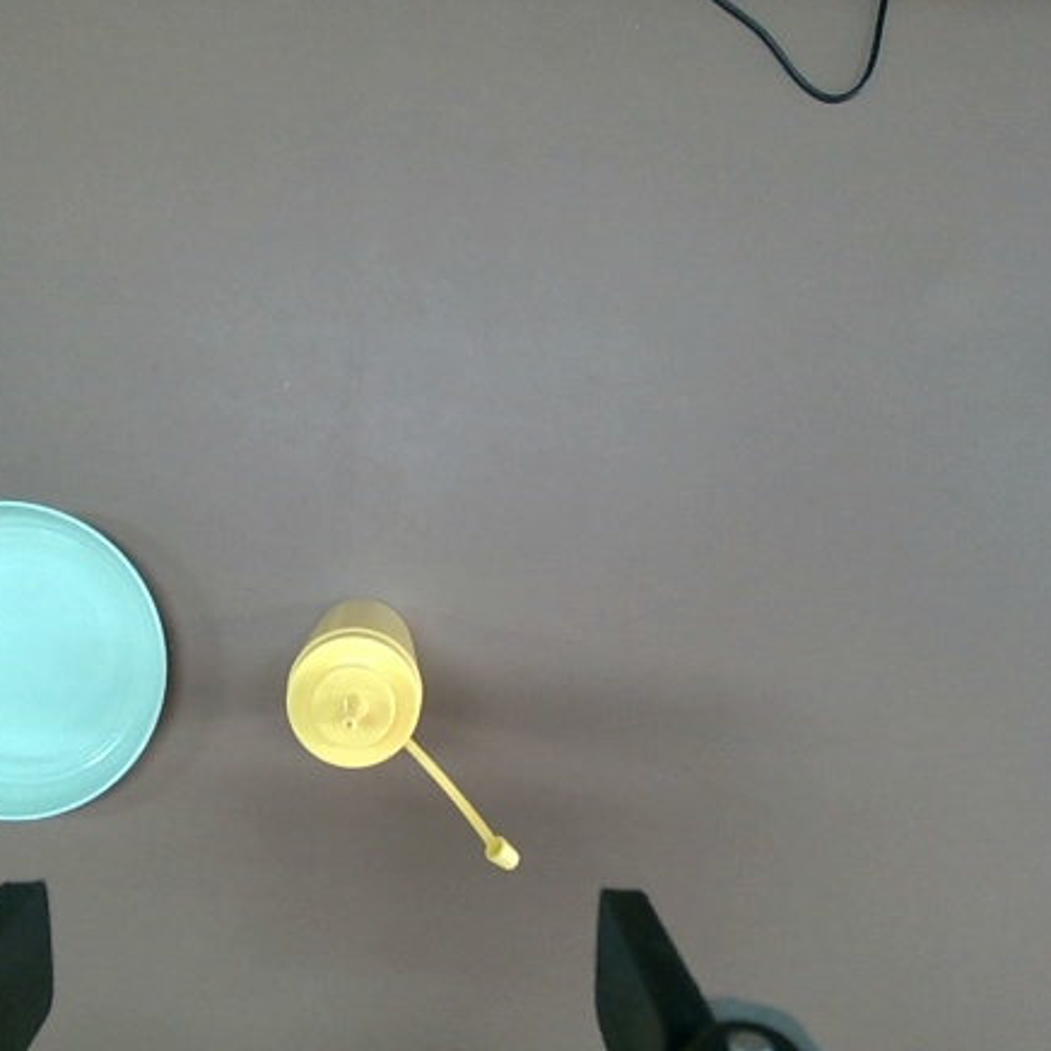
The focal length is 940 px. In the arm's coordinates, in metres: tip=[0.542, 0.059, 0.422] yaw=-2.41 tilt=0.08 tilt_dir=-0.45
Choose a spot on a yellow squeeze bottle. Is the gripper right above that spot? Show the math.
Yellow squeeze bottle: at (353, 688)
Where the gripper would land: (382, 680)
Offset right in the image ≈ -0.013 m
Offset up in the image ≈ -0.004 m
Image right, in the arm's axes = (cos(yaw), sin(yaw)) = (cos(-2.41), sin(-2.41)) = (-0.744, -0.668)
Image up, in the arm's axes = (-sin(yaw), cos(yaw)) = (0.668, -0.744)
Move = offset right × image right + offset up × image up = -0.013 × (-0.744, -0.668) + (-0.004) × (0.668, -0.744) = (0.007, 0.012) m
Goal = tip + move = (0.542, 0.059) + (0.007, 0.012) = (0.549, 0.071) m
Distance to move = √(0.007² + 0.012²) = 0.014 m
Lined up (within 0.02 m)? 0.014 < 0.02, so yes
